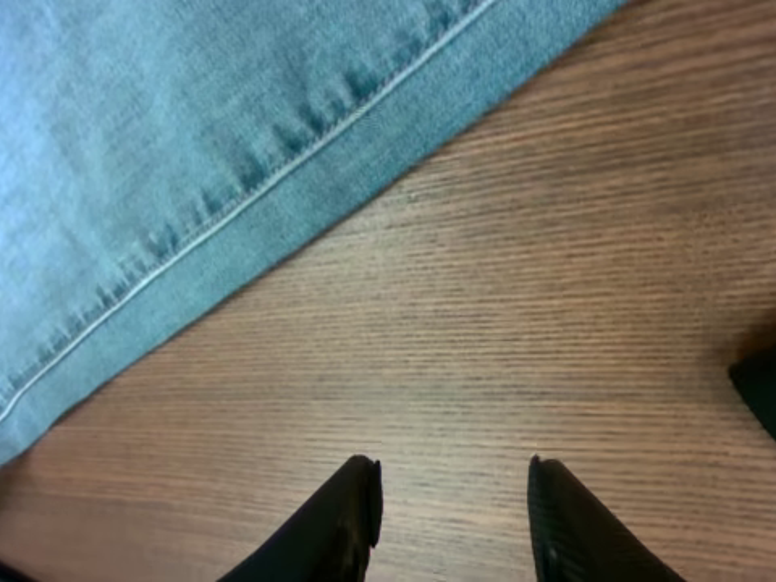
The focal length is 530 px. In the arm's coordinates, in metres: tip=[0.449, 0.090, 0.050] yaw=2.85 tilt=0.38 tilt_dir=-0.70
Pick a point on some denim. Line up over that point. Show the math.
Denim: at (173, 130)
Going straight down, the gripper lands at: (528, 355)
Gap right in the picture: about -0.123 m
Gap up in the picture: about 0.062 m
Picture right, in the arm's axes = (cos(yaw), sin(yaw)) = (cos(2.85), sin(2.85)) = (-0.958, 0.287)
Picture up, in the arm's axes = (-sin(yaw), cos(yaw)) = (-0.287, -0.958)
Move = gap right * picture right + gap up * picture up = -0.123 * (-0.958, 0.287) + 0.062 * (-0.287, -0.958) = (0.100, -0.095) m
New position = tip + move = (0.449, 0.090) + (0.100, -0.095) = (0.549, -0.005) m
Length of the move = sqrt(0.100^2 + (-0.095)^2) = 0.138 m
Already lined up (within 0.02 m)? 0.138 >= 0.02, so no
